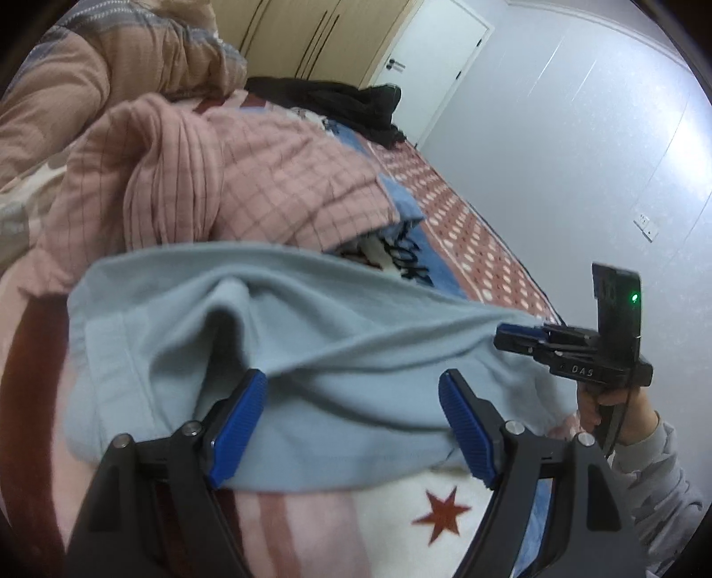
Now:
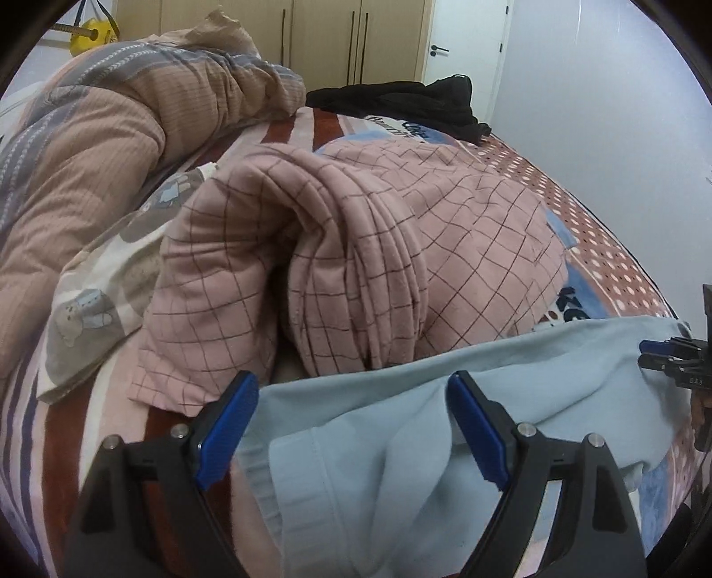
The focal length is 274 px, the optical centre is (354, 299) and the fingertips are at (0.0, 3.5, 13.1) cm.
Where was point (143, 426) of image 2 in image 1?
[21, 314]
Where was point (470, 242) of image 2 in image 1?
[268, 173]
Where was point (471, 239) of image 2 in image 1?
[271, 172]
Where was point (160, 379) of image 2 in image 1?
[40, 267]
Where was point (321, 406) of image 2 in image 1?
[130, 281]
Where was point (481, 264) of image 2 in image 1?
[271, 188]
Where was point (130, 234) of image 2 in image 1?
[54, 162]
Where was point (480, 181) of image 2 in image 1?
[310, 141]
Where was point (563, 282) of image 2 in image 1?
[371, 228]
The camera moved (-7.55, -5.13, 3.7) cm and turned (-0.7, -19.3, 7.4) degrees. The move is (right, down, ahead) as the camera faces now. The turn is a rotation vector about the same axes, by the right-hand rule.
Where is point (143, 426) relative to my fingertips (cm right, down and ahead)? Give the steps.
In image 1: (21, 314)
Lens distortion: too large to triangulate
Depth by eye ≈ 14.1 cm
Right of the camera ≈ -15.7 cm
Down from the camera ≈ 9.5 cm
From the fingertips = (right, down, depth) - fingertips = (-15.7, 9.5, 14.1) - (0.0, 3.5, 13.1) = (-15.7, 6.0, 1.0) cm
Between the fingers? no
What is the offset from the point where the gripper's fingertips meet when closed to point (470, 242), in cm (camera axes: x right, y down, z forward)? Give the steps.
In image 1: (268, 173)
Lens distortion: too large to triangulate
Depth by eye ≈ 14.0 cm
Right of the camera ≈ 6.5 cm
Down from the camera ≈ -3.2 cm
From the fingertips = (right, down, depth) - fingertips = (6.5, -3.2, 14.0) - (0.0, 3.5, 13.1) = (6.5, -6.7, 0.9) cm
Between the fingers? no
